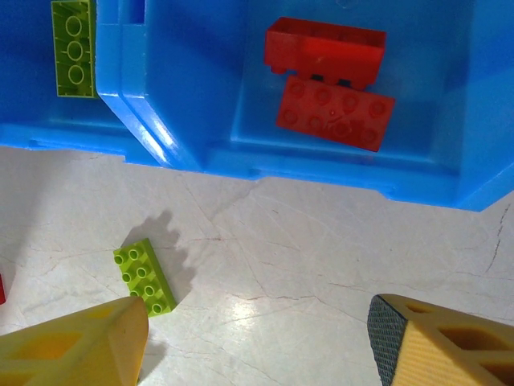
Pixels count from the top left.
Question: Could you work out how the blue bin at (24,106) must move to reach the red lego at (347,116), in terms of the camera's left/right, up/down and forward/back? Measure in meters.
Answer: right 0.221 m, then down 0.018 m, then back 0.043 m

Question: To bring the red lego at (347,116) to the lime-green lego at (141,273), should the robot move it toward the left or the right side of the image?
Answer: left

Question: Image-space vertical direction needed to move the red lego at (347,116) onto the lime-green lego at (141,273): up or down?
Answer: down

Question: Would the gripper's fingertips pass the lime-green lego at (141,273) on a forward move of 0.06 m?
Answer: no

